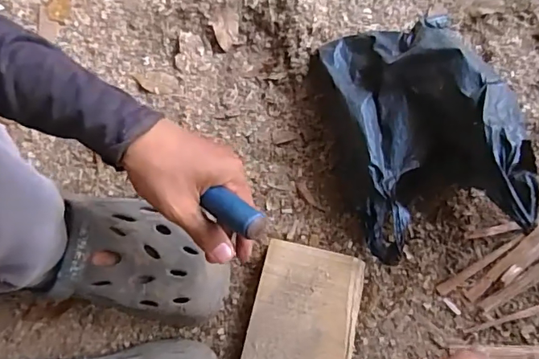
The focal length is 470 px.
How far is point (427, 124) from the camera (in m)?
0.450
